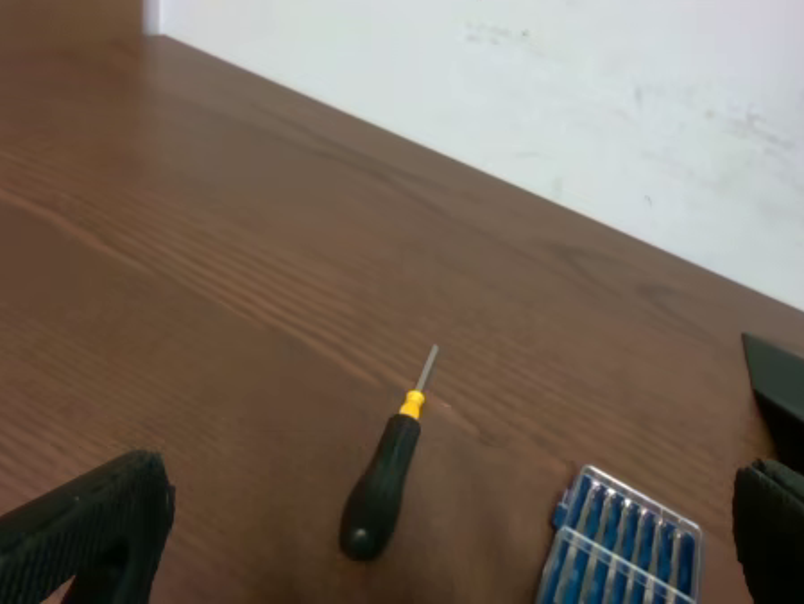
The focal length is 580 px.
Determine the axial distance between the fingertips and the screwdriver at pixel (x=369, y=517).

Close to 4.3 in.

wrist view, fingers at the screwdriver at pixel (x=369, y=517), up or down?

Go down to aim at the screwdriver at pixel (x=369, y=517).

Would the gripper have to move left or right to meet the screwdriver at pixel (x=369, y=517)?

Left, that's it.

